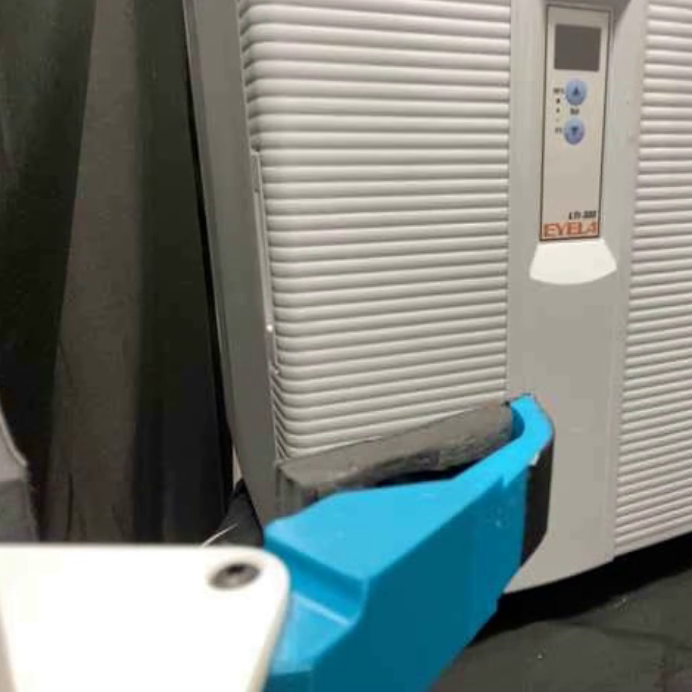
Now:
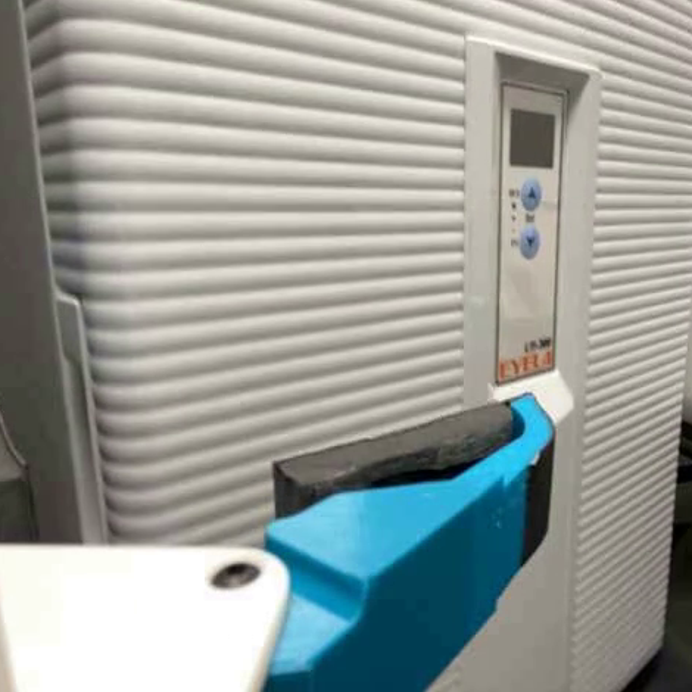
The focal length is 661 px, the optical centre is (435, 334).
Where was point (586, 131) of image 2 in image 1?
[632, 40]
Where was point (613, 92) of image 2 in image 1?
[662, 5]
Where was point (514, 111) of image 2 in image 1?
[559, 26]
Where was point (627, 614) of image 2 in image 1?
[686, 470]
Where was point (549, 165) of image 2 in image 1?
[595, 69]
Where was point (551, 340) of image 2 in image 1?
[596, 213]
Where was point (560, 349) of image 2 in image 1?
[605, 222]
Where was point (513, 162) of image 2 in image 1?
[557, 66]
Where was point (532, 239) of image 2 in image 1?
[576, 128]
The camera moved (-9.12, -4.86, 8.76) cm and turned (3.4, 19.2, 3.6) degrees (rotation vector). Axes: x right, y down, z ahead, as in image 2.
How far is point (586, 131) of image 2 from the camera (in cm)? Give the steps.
Match in image 1: (632, 40)
Lens distortion: small
With the camera's turn undone = (632, 40) rotated by (-3.4, -19.2, -3.6) degrees = (387, 91)
Disparity in x = 387 - 586 = -199 px
Pixels from centre = 387 - 435 = -48 px
Depth = (focal length * move right - pixels from centre * move ahead) / disparity = (661 * (-9.12) - (-48) * 8.76) / (-199) = (-6028.32 - (-420.48)) / (-199) = -5607.84 / (-199) = 28.2 cm
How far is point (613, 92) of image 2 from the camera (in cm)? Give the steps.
Match in image 1: (662, 5)
Lens distortion: small
With the camera's turn undone = (662, 5) rotated by (-3.4, -19.2, -3.6) degrees = (411, 62)
Disparity in x = 411 - 613 = -202 px
Pixels from centre = 411 - 435 = -24 px
Depth = (focal length * move right - pixels from centre * move ahead) / disparity = (661 * (-9.12) - (-24) * 8.76) / (-202) = (-6028.32 - (-210.24)) / (-202) = -5818.08 / (-202) = 28.8 cm
